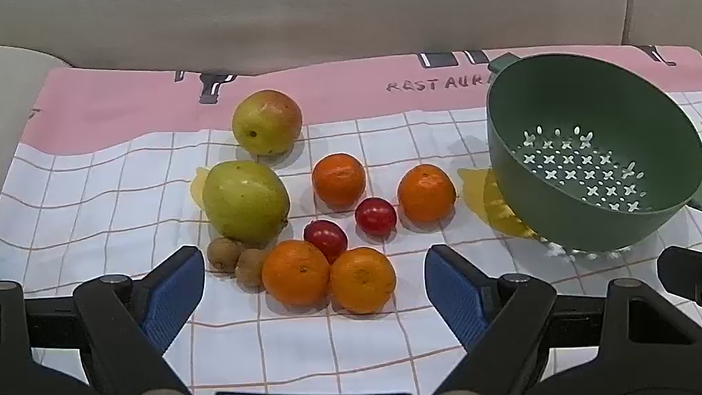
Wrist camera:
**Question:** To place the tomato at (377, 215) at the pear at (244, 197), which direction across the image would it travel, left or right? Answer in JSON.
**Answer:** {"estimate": "left"}

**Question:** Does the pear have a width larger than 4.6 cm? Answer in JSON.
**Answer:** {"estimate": true}

